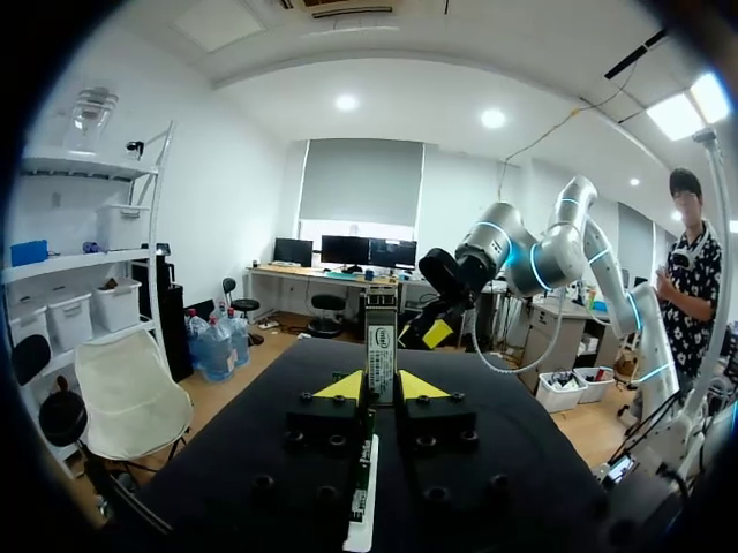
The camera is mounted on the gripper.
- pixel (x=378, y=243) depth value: 2952 mm
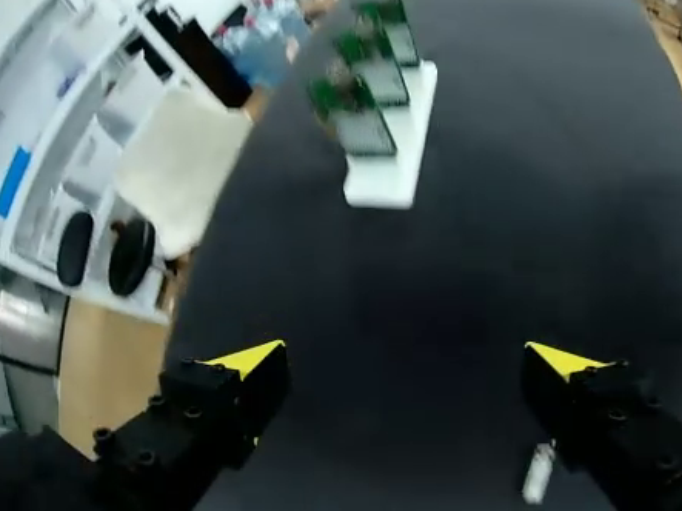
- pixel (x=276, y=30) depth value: 1554 mm
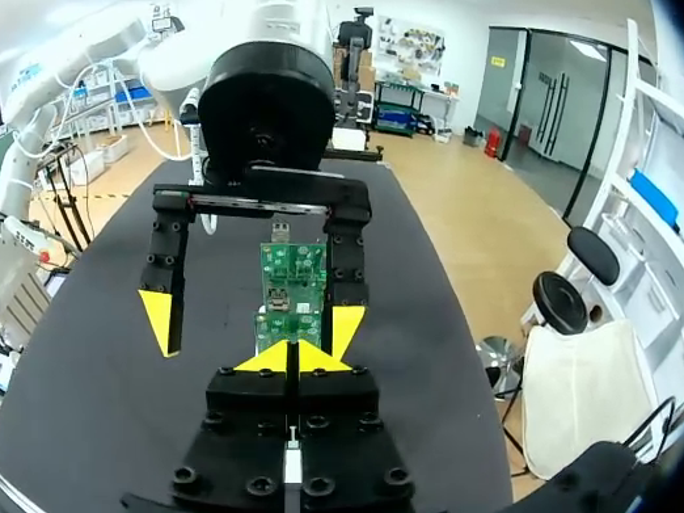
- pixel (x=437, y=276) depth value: 453 mm
